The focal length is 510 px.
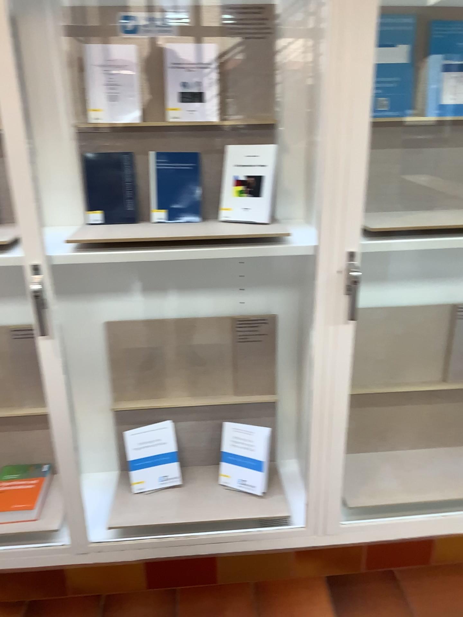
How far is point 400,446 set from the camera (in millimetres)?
2018

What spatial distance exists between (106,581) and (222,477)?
0.50 metres

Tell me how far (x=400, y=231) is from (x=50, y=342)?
1.07 meters

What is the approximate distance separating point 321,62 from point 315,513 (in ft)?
4.43

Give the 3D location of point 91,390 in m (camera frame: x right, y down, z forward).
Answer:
(-0.50, 0.32, 1.86)

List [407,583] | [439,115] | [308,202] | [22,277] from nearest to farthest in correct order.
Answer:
[308,202]
[22,277]
[439,115]
[407,583]

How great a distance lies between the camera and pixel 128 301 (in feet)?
5.80

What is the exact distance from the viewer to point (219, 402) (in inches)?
74.7

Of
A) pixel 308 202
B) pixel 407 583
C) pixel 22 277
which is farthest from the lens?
pixel 407 583

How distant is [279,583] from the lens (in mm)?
1703

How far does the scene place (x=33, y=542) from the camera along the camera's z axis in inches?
66.7

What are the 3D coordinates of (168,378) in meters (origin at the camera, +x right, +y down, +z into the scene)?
(-0.22, 0.28, 1.85)

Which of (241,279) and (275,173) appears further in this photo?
(241,279)

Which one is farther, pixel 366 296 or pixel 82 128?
pixel 366 296

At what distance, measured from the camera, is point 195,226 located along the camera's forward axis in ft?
4.67

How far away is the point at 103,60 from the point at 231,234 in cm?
64

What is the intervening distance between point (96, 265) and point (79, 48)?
64cm

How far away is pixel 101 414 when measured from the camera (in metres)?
1.91

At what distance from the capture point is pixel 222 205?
1569 mm

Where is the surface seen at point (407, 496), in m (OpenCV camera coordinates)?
(0.62, 0.69, 1.81)

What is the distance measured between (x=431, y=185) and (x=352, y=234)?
0.46 m

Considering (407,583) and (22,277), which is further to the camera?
(407,583)

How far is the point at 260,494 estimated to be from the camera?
1.82 metres
